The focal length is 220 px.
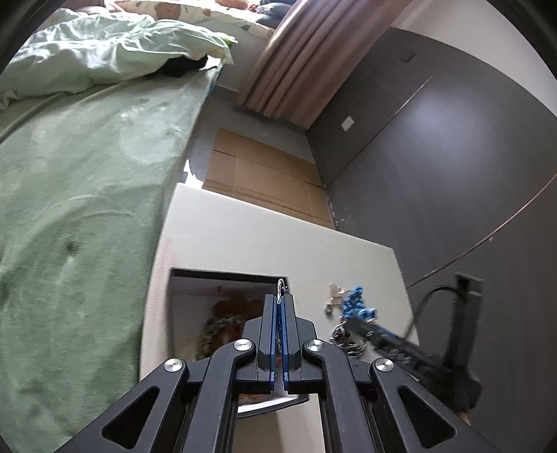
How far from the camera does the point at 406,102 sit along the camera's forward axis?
84.1 cm

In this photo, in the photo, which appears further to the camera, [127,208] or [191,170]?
[191,170]

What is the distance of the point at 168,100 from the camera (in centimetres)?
37.7

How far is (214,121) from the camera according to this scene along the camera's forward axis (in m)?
1.201

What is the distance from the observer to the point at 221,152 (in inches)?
41.98

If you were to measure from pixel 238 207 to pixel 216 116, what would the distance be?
120.2 cm

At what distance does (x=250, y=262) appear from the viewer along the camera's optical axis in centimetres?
25.8

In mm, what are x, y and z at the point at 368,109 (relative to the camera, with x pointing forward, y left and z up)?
(1077, -510, 675)

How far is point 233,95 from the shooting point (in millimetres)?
1403

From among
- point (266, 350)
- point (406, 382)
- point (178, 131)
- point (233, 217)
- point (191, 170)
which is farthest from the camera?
point (191, 170)

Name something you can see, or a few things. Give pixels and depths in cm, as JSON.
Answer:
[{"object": "open dark-walled box", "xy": [224, 277], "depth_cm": 17.6}]

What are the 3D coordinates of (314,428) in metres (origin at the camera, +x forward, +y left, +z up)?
(0.166, -0.039, -0.216)

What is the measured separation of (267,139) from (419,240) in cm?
106.1

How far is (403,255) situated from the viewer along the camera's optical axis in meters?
0.753

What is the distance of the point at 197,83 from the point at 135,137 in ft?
1.076

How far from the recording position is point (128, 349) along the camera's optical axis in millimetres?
142

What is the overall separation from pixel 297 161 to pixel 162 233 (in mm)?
1235
